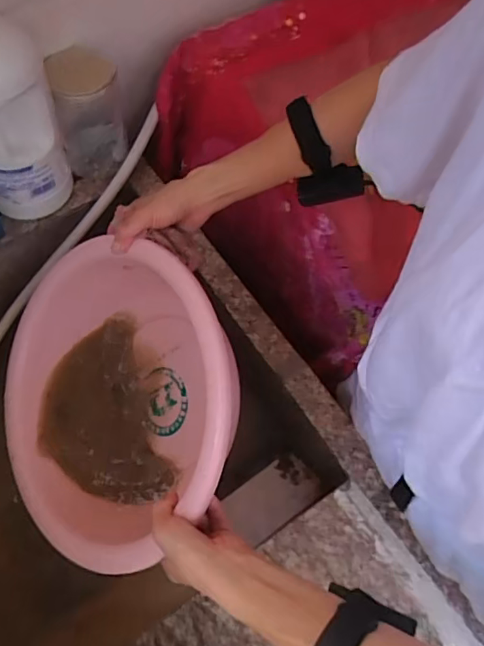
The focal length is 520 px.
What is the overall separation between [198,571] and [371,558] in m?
0.256

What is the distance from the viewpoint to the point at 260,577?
0.420 meters

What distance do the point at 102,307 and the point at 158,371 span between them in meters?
0.115

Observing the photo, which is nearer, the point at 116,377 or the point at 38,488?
the point at 38,488

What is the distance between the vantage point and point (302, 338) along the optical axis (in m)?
0.817

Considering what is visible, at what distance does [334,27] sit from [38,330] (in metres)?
0.564

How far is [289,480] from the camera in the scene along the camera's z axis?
0.751m

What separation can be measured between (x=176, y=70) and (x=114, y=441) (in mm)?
513

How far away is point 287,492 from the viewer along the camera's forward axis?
74.5 centimetres

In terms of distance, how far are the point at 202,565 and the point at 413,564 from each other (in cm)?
27.3

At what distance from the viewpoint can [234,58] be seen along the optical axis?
67.9cm

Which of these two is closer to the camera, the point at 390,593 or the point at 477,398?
the point at 477,398

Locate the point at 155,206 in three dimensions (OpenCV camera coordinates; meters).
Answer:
(-0.093, -0.123, 0.538)

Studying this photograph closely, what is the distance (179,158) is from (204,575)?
1.919ft

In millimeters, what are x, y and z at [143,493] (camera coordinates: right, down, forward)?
(-120, 202, 626)

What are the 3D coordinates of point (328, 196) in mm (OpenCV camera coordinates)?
(89, -135, 554)

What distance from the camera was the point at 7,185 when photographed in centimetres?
61.2

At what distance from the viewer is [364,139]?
44.6cm

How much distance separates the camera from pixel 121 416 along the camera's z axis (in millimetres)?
665

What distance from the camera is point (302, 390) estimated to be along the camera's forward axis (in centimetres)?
64.0

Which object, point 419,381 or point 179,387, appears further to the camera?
point 179,387

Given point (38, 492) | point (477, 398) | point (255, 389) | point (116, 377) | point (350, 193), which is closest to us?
point (477, 398)

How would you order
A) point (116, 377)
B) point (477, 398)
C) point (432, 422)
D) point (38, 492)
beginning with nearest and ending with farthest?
point (477, 398) → point (432, 422) → point (38, 492) → point (116, 377)
